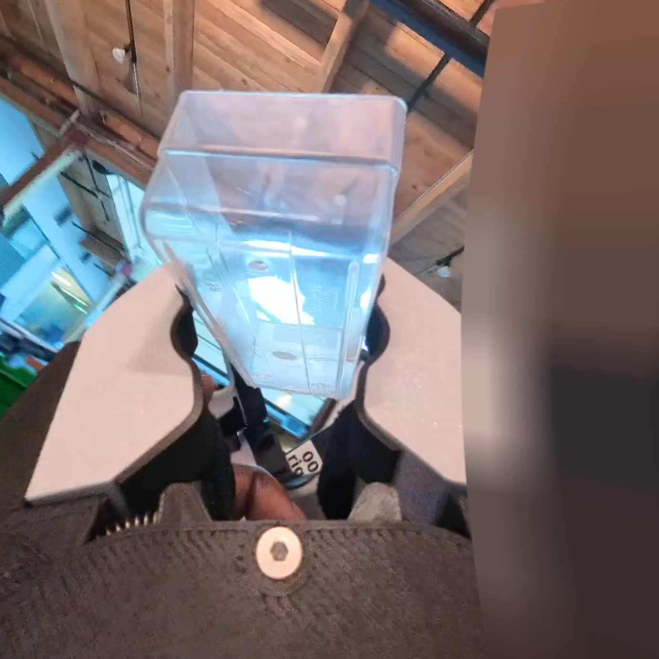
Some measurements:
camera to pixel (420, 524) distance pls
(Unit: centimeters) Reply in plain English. From where the picture was taken, pixel (420, 524) is about 7.4 centimeters away.
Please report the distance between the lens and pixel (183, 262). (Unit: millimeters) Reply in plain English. Relative to the camera, pixel (183, 262) sits at a depth of 84 millimeters.
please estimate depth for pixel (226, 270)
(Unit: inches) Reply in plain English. Looking through the camera, pixel (226, 270) is about 3.3 inches away.
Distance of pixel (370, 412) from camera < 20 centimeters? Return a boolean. true
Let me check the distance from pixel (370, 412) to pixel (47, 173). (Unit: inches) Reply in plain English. distance from pixel (370, 412) to pixel (47, 173) is roughly 214.6 inches
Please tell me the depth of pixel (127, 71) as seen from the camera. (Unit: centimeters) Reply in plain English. The distance from the camera to pixel (127, 71) is 352.5 centimeters.
